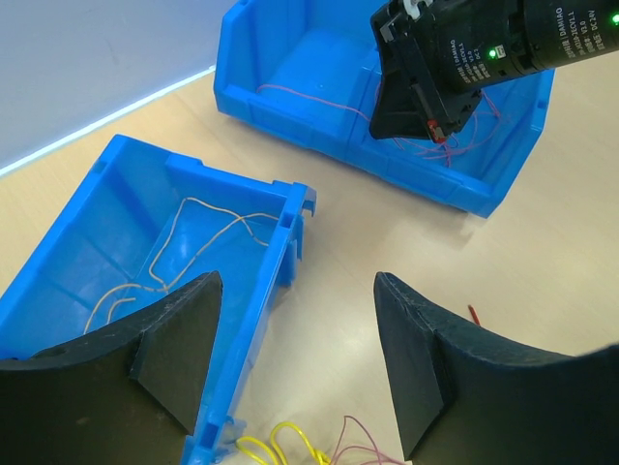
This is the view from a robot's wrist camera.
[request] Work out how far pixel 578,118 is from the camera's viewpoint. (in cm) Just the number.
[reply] 47.2
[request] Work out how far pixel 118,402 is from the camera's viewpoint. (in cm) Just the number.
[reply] 7.2
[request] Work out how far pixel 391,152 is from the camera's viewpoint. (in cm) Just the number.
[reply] 35.6
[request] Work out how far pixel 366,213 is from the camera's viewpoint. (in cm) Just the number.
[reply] 39.3
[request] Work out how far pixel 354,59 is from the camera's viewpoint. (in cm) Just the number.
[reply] 49.5
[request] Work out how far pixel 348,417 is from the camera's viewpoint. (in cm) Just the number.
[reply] 30.3
